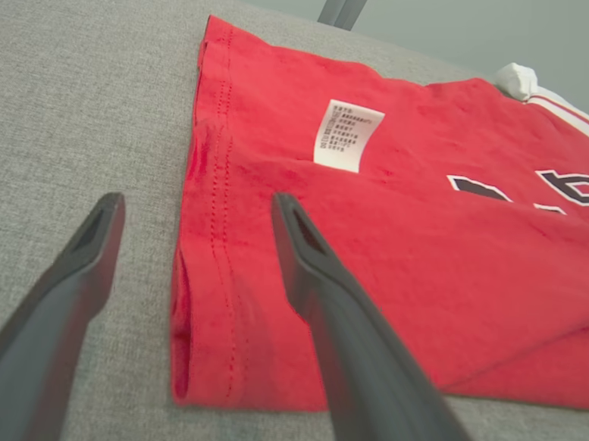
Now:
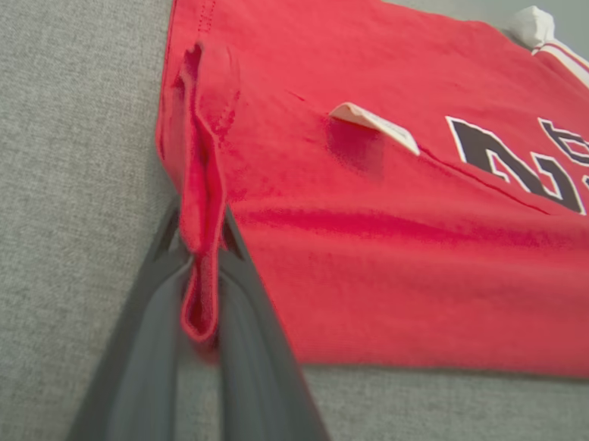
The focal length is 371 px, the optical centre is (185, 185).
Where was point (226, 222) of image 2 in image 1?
moved
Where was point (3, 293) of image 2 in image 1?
out of view
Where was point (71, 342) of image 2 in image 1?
out of view
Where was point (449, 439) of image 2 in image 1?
out of view
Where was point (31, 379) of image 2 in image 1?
out of view
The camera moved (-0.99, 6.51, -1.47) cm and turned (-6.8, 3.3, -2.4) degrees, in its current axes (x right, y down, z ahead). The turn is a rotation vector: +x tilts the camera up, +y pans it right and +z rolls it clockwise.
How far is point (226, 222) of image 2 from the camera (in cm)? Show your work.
Same point in image 1: it moved, so can't triangulate
Depth ≈ 9.1 cm
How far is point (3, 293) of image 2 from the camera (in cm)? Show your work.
Same point in image 1: out of view, so can't triangulate
Depth ≈ 9.9 cm
